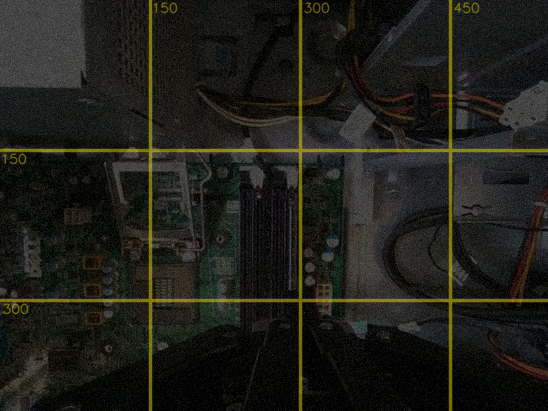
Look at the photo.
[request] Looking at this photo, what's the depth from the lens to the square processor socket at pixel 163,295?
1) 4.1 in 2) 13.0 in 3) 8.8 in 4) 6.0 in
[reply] 3
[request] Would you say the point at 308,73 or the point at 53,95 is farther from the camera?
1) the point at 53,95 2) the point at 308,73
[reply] 2
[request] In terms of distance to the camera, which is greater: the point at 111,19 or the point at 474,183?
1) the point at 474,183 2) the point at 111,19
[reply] 1
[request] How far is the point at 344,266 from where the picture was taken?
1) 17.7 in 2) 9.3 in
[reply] 2
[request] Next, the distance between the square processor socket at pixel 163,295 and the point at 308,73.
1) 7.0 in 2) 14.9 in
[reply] 1
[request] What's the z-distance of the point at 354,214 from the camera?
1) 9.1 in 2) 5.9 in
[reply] 1
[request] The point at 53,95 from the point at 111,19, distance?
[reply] 1.0 in
